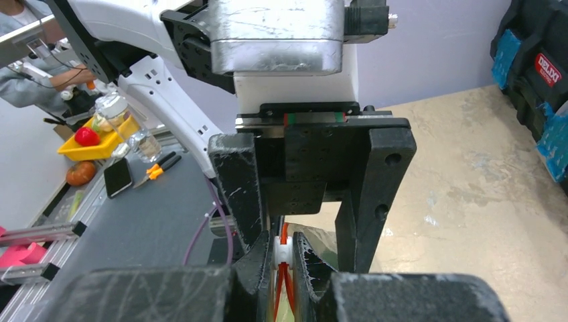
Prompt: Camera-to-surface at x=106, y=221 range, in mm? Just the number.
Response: 706

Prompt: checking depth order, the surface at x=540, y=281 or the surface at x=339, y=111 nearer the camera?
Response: surface at x=339, y=111

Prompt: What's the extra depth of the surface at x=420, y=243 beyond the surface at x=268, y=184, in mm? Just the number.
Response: 269

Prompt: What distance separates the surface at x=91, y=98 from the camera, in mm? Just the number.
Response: 1478

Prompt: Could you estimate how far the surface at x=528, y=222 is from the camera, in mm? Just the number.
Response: 411

